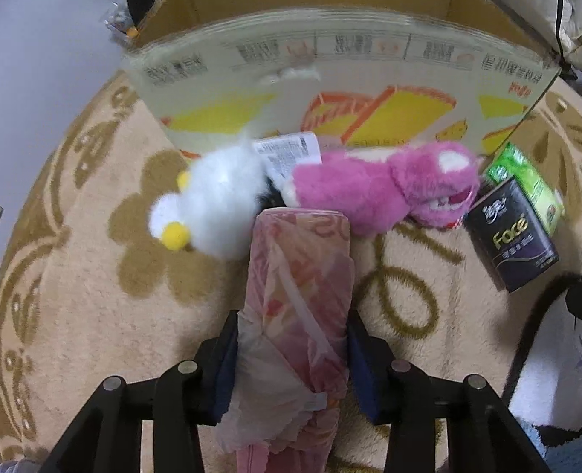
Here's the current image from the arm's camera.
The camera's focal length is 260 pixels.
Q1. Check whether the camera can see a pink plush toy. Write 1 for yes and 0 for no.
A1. 1

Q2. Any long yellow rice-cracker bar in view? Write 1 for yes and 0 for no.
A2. 0

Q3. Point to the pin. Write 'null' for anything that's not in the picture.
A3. null

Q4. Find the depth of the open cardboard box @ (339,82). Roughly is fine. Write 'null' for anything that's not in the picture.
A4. Roughly 11 cm from the viewpoint.

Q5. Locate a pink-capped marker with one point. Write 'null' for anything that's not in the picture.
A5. null

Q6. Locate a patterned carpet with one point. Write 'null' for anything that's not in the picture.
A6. (84,311)

